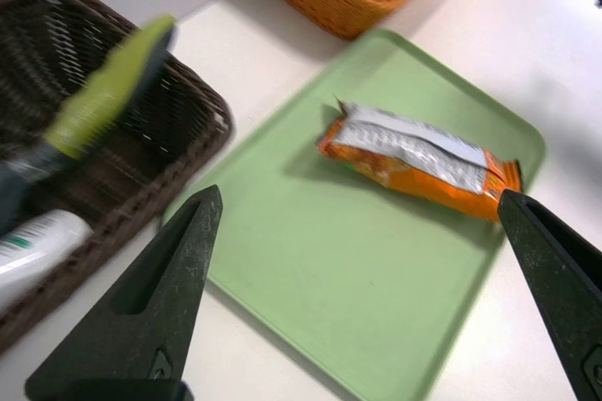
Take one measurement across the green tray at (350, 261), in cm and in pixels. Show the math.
True size ≈ 26.9 cm
Edge pixels: (267, 121), (478, 288)
Apparent size = √((478 − 267)² + (288 − 121)²) = 269 px
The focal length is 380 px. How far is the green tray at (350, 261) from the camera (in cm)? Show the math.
Depth = focal length × true size ÷ apparent size = 380 × 26.9 ÷ 269 = 38.0 cm
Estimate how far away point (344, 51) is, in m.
0.467
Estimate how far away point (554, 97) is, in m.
0.516
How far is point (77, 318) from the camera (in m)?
0.285
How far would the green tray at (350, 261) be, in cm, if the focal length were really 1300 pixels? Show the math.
Depth = focal length × true size ÷ apparent size = 1300 × 26.9 ÷ 269 = 130.0 cm
